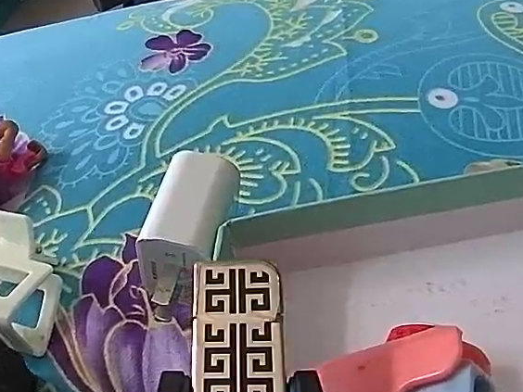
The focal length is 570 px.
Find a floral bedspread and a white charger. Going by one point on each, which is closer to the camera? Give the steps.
Floral bedspread: pixel (350, 83), depth ≈ 27.5 cm
White charger: pixel (190, 205), depth ≈ 19.7 cm
Comparison: 19.7 < 27.5
Answer: white charger
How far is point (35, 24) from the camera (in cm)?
149.0
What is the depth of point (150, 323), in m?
0.22
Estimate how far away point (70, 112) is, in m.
0.32
